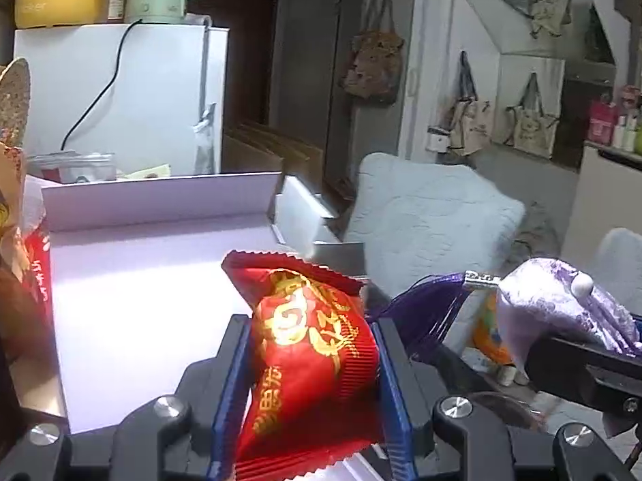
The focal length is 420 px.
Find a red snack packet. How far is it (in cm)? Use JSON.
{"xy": [315, 393], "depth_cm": 9.2}
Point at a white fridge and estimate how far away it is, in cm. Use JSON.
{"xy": [159, 113], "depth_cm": 90.3}
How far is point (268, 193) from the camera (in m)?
0.422
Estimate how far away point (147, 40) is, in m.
0.835
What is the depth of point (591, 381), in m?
0.096
